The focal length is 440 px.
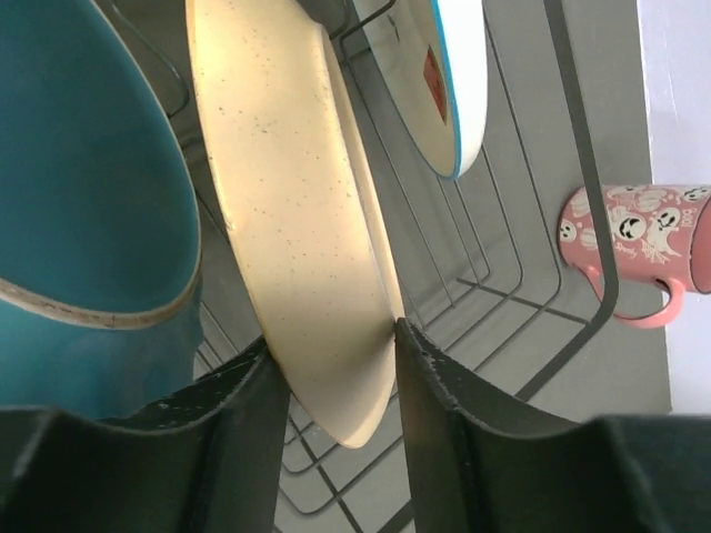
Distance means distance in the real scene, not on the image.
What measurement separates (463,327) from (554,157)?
18.0cm

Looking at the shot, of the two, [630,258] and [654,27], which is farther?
[654,27]

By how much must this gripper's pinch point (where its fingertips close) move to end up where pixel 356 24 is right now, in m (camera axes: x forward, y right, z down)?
(0.128, 0.004, -0.178)

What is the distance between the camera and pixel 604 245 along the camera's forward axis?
0.912 ft

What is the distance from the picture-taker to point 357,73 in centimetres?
28.8

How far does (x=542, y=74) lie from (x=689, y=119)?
0.187 m

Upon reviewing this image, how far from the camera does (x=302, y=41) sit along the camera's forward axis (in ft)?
0.363

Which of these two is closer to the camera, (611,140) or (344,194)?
(344,194)

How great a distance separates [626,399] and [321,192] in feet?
1.951

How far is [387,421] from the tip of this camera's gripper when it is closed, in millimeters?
229

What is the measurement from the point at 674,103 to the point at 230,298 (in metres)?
0.478

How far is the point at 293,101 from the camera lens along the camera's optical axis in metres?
0.107

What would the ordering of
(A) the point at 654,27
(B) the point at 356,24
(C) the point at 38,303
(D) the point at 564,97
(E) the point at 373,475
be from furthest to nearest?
(A) the point at 654,27 → (D) the point at 564,97 → (E) the point at 373,475 → (B) the point at 356,24 → (C) the point at 38,303

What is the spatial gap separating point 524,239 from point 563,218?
0.158 ft

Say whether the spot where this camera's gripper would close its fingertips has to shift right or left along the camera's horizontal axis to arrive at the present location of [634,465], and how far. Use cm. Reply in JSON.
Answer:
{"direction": "right", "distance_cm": 2.4}

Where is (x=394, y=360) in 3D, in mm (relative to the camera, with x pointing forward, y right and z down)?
(146, 13, 30)

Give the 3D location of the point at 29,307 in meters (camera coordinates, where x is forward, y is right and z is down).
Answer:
(0.083, -0.063, 0.007)

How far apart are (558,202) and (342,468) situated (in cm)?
30.9

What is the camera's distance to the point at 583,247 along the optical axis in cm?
39.4

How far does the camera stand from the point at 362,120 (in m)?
0.295

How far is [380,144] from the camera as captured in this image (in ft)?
1.005

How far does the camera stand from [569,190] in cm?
41.9

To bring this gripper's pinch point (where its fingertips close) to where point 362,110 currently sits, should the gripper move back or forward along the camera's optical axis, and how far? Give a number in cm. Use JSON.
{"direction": "forward", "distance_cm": 14.5}

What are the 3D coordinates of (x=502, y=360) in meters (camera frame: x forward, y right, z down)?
(0.413, 0.140, 0.086)

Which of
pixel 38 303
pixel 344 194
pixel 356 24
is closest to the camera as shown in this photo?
pixel 38 303

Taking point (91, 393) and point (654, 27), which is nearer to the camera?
point (91, 393)

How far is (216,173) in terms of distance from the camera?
3.84 inches
